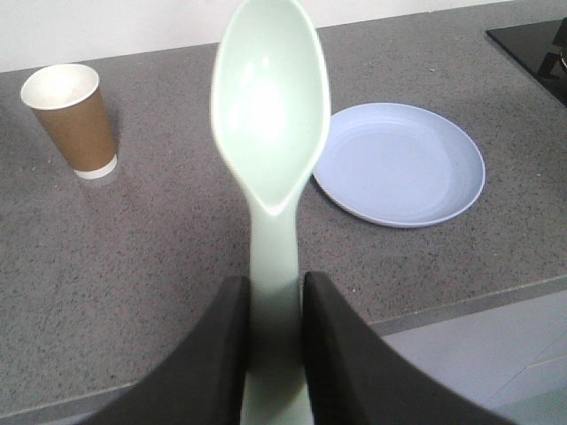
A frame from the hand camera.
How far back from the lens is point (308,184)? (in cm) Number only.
57.9
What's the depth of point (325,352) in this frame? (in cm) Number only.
8.2
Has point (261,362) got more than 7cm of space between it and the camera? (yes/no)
yes
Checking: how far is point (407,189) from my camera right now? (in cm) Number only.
56.4
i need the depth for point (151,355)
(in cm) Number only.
43.3
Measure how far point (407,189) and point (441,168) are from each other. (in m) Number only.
0.064
